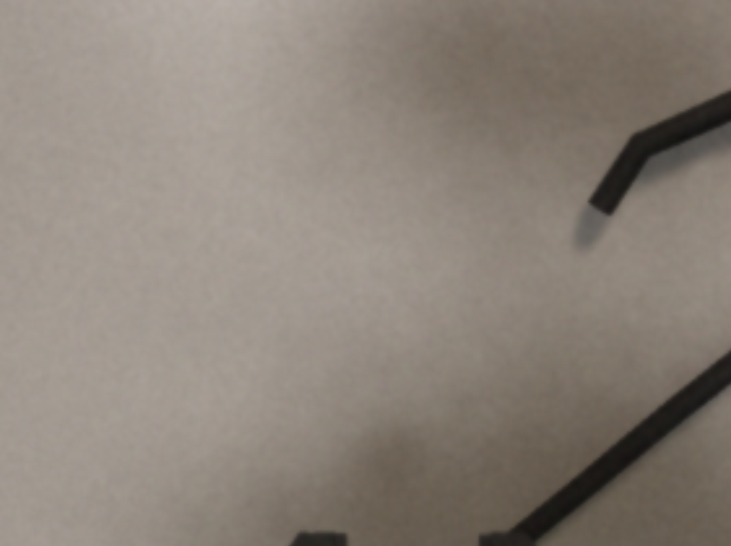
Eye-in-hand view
[request] How far from the camera would you say the point at (19, 536) is? Roughly is fine.
[reply] It's roughly 14 centimetres from the lens.
[request] How far from the camera would you say the point at (487, 1) is? Roughly is fine.
[reply] It's roughly 11 centimetres from the lens.
[request] How far from the camera would you say the point at (271, 354) is? Roughly is fine.
[reply] It's roughly 13 centimetres from the lens.
[request] How far from the camera would you say the point at (495, 1) is? Roughly is fine.
[reply] It's roughly 11 centimetres from the lens.
[request] How far from the camera would you say the point at (27, 102) is? Roughly is fine.
[reply] It's roughly 12 centimetres from the lens.
[request] How far from the camera would you say the point at (612, 146) is? Roughly is fine.
[reply] It's roughly 12 centimetres from the lens.
[request] how far apart the point at (612, 146) and the point at (19, 536)
Roughly is fine.
[reply] They're about 11 centimetres apart.
